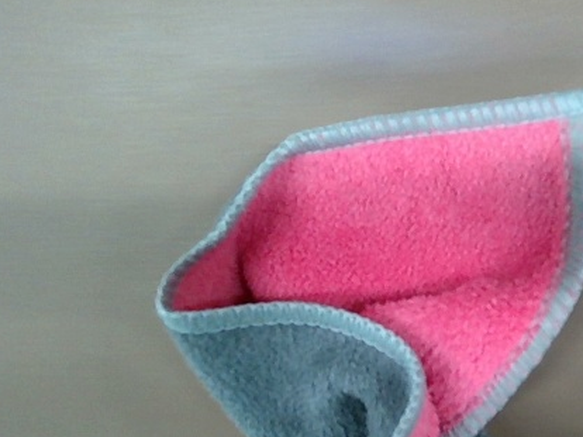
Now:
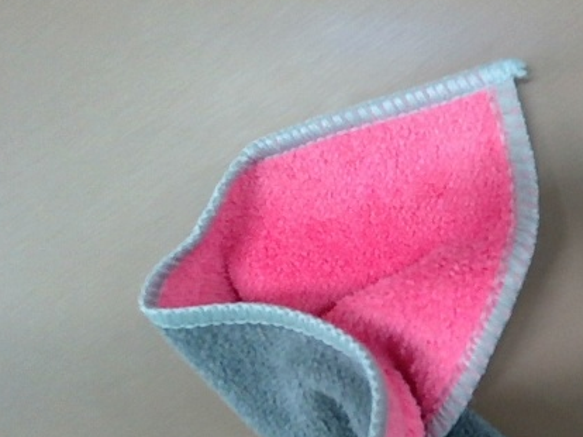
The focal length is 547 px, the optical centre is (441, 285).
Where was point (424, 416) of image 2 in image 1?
moved
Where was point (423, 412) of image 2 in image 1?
moved
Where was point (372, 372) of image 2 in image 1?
moved
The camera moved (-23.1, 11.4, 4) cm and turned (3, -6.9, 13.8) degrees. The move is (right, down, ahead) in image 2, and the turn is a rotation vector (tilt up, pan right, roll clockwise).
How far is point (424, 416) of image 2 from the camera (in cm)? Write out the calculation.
Same point in image 1: it moved, so can't triangulate
Depth: about 14.2 cm
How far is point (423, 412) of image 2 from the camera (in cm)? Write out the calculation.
Same point in image 1: it moved, so can't triangulate
Depth: about 14.2 cm
